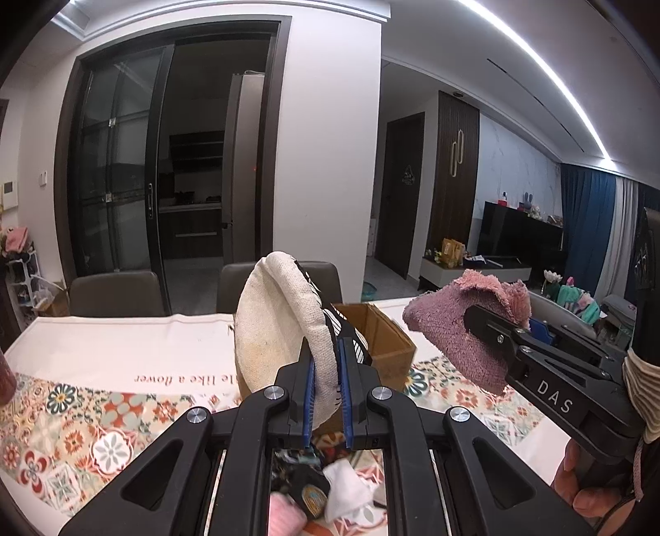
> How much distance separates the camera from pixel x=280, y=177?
It's 51.3 inches away.
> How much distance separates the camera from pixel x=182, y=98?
It's 92.5 inches away.
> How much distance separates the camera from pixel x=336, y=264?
It's 62.8 inches away.
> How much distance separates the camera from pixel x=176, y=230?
It's 115.6 inches away.
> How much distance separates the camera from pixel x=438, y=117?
It's 83.5 inches away.
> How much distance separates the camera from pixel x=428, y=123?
It's 90.6 inches away.
